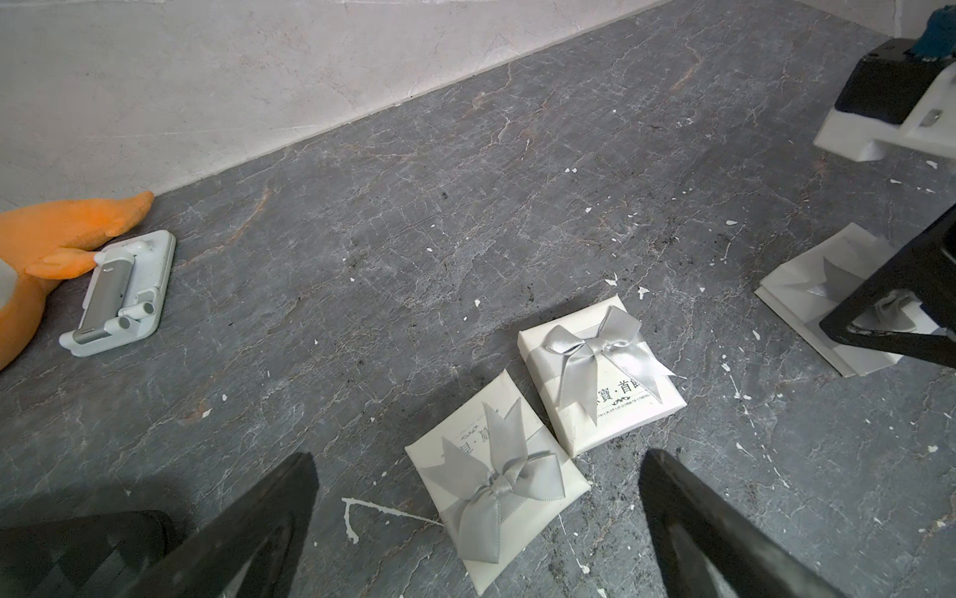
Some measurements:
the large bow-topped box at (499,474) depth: 17.7 cm
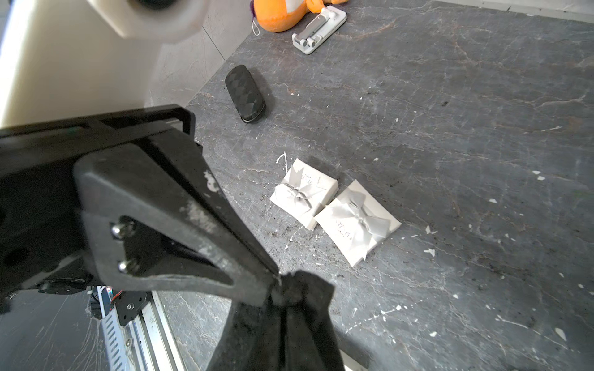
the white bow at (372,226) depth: 24.2 cm
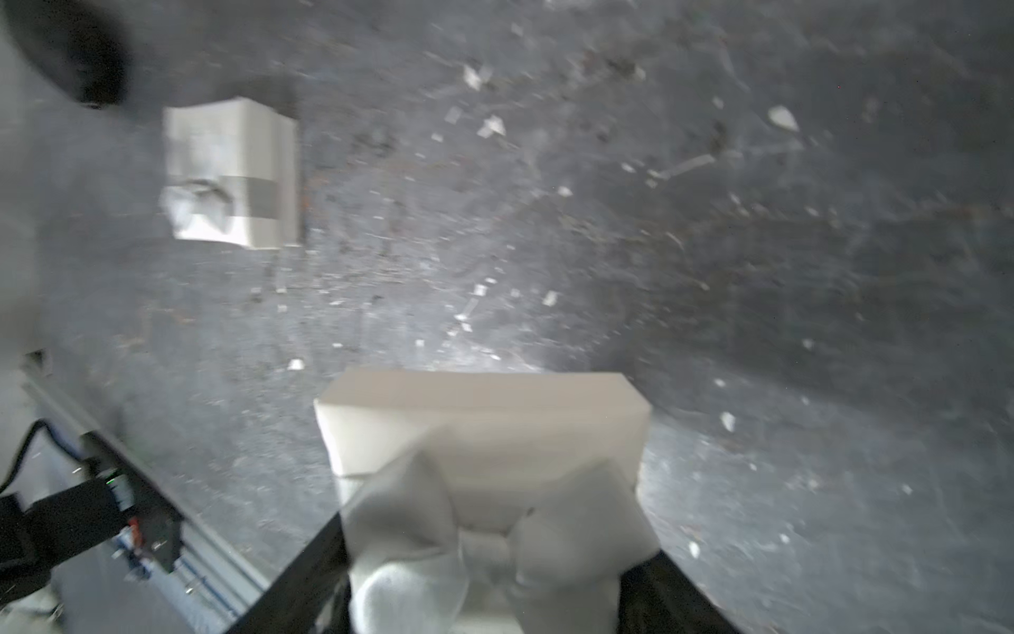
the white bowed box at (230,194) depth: 19.6 cm
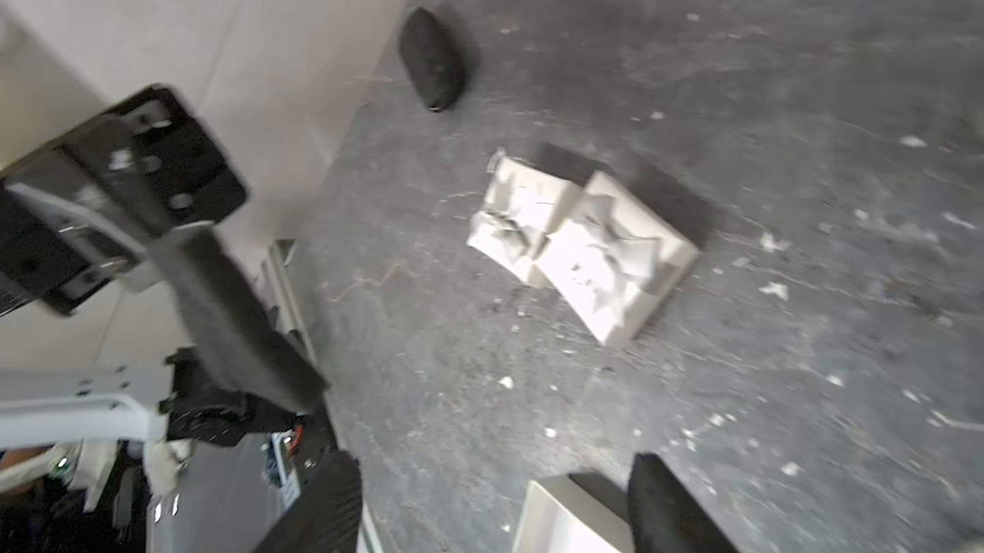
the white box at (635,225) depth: 26.8 cm
